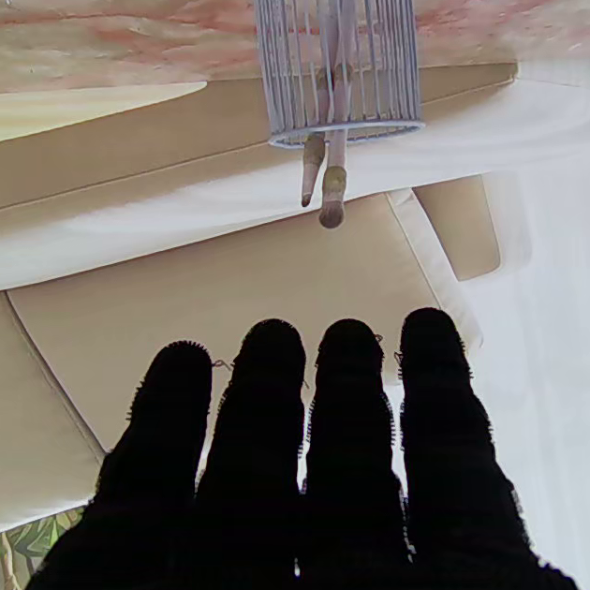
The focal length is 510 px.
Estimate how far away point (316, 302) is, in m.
0.571
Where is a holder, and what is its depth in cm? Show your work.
Location: (335, 39)
Opposite edges: (258, 44), (415, 28)
Size in pixels = sqrt((415 - 258)^2 + (44 - 28)^2) = 158 px
Real size: about 8.0 cm
Depth = focal length * real size / size in pixels = 510 * 8.0 / 158 = 25.8 cm
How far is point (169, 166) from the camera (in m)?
0.514
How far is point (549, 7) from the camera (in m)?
0.423
